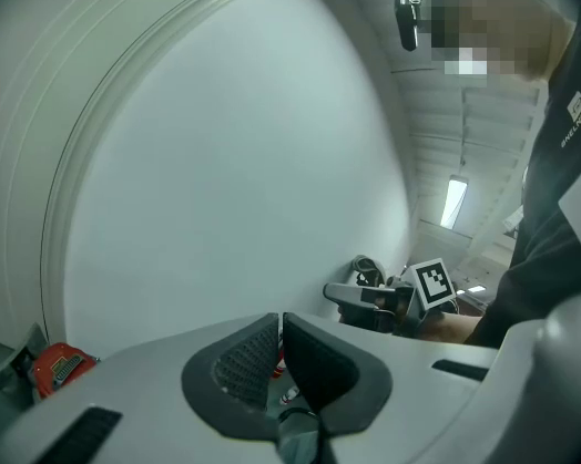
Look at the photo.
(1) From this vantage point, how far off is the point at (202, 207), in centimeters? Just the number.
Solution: 53.1
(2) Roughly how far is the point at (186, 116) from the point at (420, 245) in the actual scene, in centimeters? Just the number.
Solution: 416.1
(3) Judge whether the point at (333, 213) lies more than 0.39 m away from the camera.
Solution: yes
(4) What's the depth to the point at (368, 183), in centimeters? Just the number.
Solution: 111.7
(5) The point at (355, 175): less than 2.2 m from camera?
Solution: yes
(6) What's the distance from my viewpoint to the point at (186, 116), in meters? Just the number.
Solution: 0.400
